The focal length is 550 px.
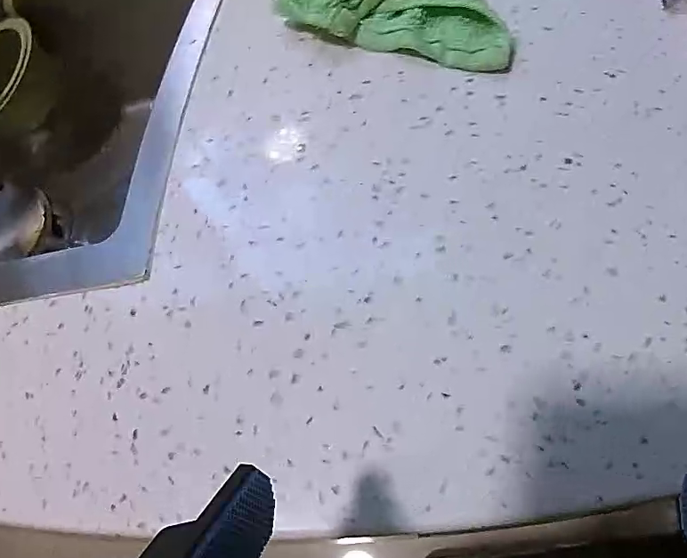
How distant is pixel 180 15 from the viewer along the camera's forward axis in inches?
19.42

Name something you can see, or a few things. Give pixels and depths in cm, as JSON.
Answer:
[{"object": "table", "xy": [432, 244], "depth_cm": 18.7}]

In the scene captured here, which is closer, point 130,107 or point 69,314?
point 69,314

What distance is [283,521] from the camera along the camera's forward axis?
0.155 m

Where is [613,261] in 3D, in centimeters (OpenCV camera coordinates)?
(9.2, -0.7, 17.2)

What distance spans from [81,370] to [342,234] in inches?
4.43

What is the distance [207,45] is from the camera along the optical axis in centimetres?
26.7

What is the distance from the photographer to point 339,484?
15.6 cm

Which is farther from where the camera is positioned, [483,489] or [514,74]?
[514,74]

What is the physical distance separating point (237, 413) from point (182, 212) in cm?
8.6

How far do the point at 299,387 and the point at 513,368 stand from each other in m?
0.068

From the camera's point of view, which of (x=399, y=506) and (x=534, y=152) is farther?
(x=534, y=152)

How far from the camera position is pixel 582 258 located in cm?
17.4

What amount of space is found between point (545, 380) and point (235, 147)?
0.506ft

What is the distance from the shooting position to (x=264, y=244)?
0.199 metres

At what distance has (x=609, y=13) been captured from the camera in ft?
0.774

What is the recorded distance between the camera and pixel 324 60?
243 millimetres

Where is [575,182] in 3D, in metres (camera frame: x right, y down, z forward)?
(0.084, -0.037, 0.189)
